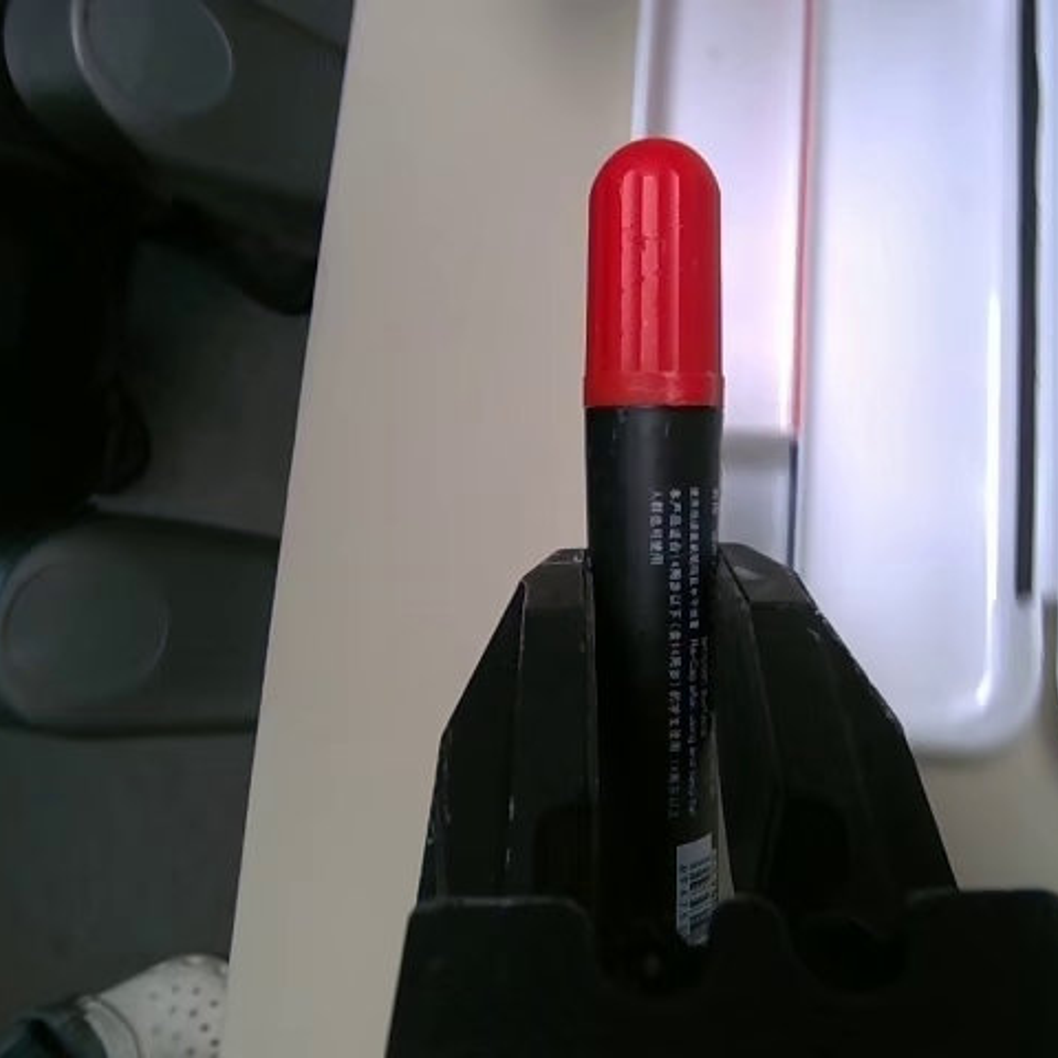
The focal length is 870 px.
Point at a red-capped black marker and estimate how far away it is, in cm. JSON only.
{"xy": [655, 289], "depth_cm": 10.6}
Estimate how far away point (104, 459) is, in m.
0.360
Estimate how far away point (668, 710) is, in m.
0.109
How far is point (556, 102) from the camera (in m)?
0.199
